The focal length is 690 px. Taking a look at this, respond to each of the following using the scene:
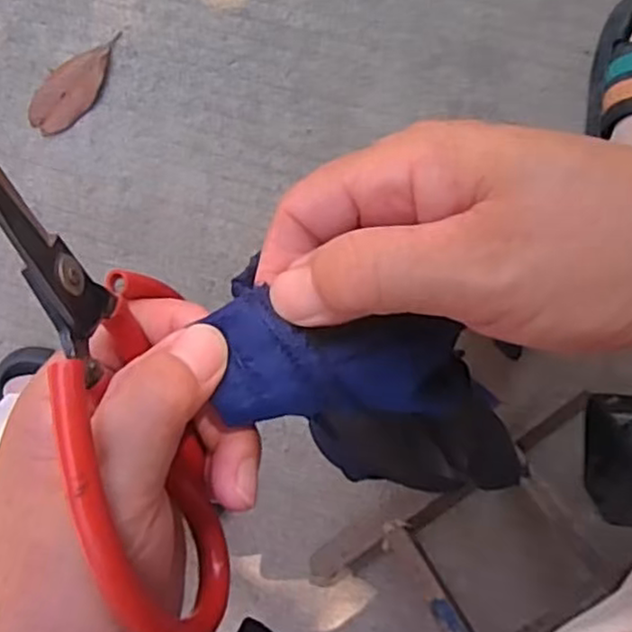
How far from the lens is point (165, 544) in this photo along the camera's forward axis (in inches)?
7.76

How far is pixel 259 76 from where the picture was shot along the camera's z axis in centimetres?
69.8

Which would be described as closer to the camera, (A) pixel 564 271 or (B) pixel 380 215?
(A) pixel 564 271

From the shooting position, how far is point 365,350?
8.47 inches

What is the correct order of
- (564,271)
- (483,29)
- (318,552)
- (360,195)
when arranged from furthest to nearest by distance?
1. (318,552)
2. (483,29)
3. (360,195)
4. (564,271)

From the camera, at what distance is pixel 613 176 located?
6.91 inches

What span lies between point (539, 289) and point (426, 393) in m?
0.07

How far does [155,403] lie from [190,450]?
0.06 metres

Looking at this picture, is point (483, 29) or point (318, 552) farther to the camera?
point (318, 552)

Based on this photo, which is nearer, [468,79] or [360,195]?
[360,195]

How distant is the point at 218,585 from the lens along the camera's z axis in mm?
234

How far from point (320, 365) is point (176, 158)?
0.56 meters

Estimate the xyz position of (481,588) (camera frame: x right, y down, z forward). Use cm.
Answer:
(15.7, 26.4, 75.5)

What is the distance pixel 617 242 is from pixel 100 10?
0.68 m

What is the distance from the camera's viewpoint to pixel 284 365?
0.681 ft

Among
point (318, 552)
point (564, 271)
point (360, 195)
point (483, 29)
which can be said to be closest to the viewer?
point (564, 271)

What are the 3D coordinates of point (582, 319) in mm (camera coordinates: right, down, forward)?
(63, 0, 179)

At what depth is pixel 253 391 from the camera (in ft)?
0.69

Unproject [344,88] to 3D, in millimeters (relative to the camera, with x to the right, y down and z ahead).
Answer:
(29, -236, 697)

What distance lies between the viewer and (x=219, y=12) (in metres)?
0.69

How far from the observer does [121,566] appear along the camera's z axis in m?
0.18

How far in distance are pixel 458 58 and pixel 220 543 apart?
593 millimetres

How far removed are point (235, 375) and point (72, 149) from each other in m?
0.59
